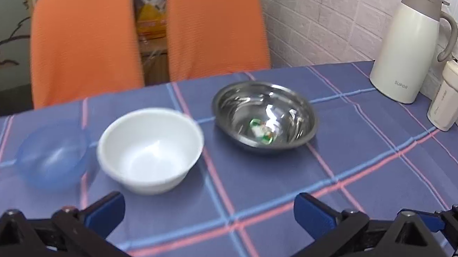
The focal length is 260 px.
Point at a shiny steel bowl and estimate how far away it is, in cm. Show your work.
Location: (265, 117)
Edge pixels: (213, 110), (318, 125)
Span in the image = sqrt((318 - 213)**2 + (125 - 110)**2) = 106 px
Actual span ~ 13.6 cm
Distance = focal length * actual span / span in the image = 260 * 13.6 / 106 = 33.4 cm
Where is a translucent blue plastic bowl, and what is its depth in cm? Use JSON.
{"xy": [51, 159], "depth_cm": 29.6}
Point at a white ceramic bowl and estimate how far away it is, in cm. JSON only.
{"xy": [150, 148], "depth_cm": 31.6}
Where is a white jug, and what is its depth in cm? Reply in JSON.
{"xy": [403, 62], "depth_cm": 41.9}
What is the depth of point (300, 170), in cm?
31.4
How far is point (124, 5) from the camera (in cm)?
67.4
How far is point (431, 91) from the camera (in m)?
0.472
